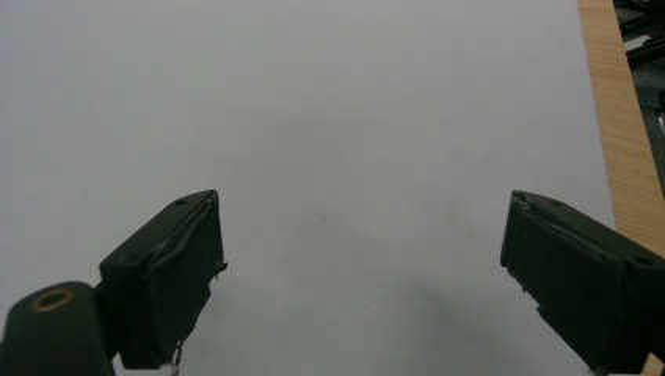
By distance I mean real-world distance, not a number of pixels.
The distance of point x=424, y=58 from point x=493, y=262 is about 0.120 m.
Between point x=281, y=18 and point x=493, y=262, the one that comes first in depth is point x=493, y=262.
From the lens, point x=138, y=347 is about 0.064 m away.
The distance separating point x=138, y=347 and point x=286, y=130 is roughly 0.117 m.
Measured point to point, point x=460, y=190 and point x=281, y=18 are 0.151 m apart.
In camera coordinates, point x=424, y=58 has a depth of 0.194 m.
